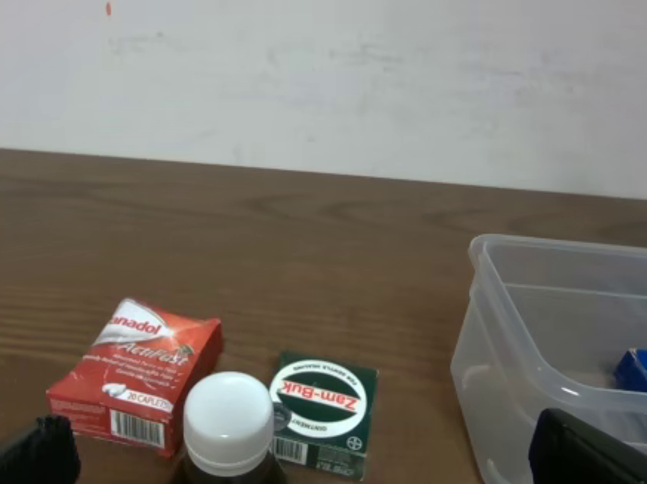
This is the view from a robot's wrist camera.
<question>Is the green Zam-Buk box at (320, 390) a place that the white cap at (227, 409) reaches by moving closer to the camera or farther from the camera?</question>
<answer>farther</answer>
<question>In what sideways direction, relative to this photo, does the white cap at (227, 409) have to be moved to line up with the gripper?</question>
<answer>right</answer>
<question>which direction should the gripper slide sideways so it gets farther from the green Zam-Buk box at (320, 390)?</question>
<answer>left</answer>
